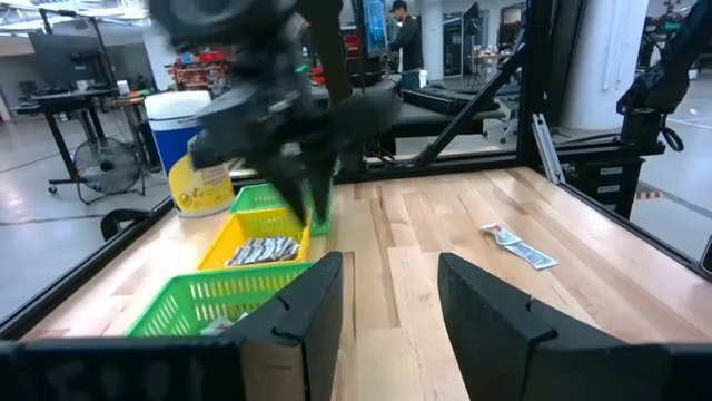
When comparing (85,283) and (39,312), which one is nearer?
(39,312)

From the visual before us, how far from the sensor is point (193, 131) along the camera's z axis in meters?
0.65

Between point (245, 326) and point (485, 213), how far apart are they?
60.3 centimetres

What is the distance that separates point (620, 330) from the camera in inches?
13.71

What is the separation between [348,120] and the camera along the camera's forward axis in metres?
0.28

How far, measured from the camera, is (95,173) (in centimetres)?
333.4

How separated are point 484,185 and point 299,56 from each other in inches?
21.41

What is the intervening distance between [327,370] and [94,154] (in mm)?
4099

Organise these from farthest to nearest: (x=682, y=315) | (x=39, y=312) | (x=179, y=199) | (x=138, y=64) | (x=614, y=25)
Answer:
1. (x=138, y=64)
2. (x=614, y=25)
3. (x=179, y=199)
4. (x=39, y=312)
5. (x=682, y=315)

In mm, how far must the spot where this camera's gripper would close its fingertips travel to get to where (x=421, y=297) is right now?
334

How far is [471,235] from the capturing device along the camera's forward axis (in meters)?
0.55

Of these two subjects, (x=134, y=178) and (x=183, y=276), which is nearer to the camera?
(x=183, y=276)

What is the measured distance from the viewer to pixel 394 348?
13.84 inches

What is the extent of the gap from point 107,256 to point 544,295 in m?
0.63

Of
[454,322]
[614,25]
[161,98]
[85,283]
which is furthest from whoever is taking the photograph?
[614,25]

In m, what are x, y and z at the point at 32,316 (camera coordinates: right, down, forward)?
(-0.391, 0.134, 0.427)

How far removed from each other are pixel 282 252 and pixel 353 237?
5.41 inches

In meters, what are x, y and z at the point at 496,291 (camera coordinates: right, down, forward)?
(0.030, 0.019, 0.078)

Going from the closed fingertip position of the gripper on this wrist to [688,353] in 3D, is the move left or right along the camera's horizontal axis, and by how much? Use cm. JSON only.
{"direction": "right", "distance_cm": 2.2}

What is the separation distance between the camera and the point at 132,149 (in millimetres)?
3387

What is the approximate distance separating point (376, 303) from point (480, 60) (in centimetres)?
418.2

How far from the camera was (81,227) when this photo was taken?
268.9 centimetres

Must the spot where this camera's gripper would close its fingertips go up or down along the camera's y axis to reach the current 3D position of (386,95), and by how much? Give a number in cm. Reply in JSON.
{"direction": "up", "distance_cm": 10.1}

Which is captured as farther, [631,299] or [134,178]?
[134,178]

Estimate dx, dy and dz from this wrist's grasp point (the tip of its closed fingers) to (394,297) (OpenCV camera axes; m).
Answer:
(0.031, 0.092, 0.318)

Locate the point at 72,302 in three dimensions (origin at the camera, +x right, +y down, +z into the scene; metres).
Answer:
(-0.379, 0.129, 0.471)

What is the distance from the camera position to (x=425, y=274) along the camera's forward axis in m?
0.47
